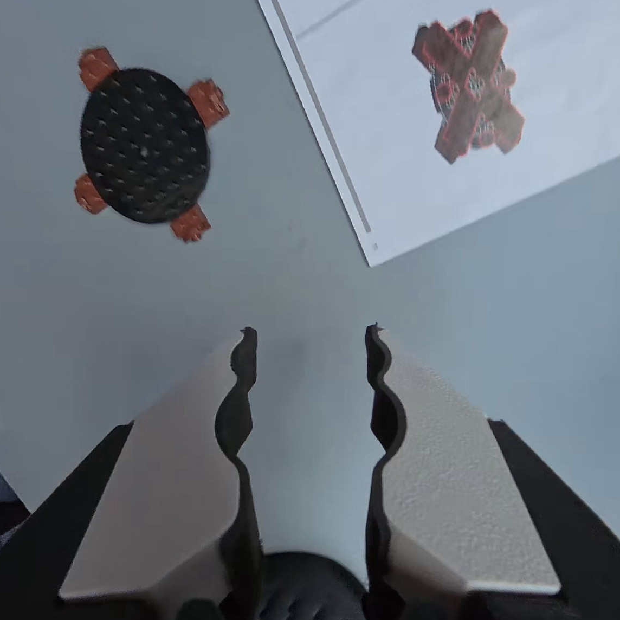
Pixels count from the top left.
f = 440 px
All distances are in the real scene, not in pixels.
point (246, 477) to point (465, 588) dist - 1.6 in
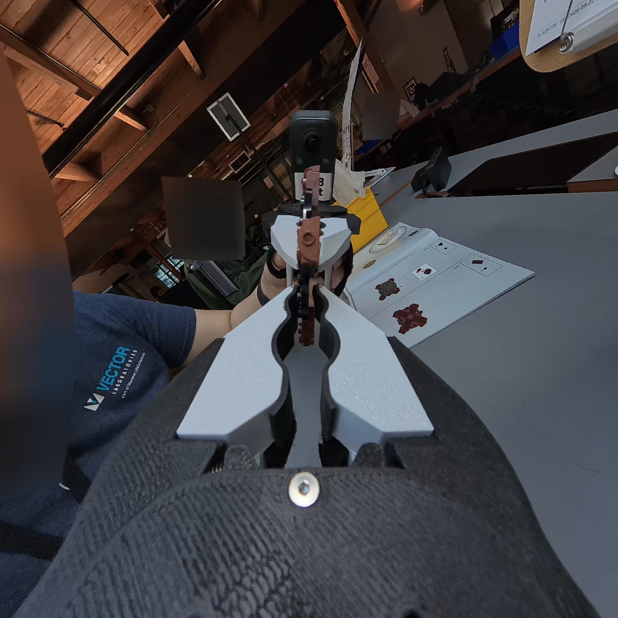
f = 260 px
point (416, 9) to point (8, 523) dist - 279.6 in
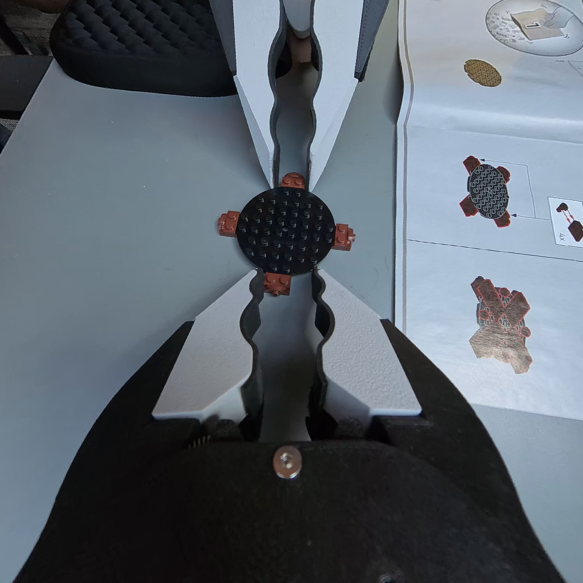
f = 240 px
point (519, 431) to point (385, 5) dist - 9.0 in
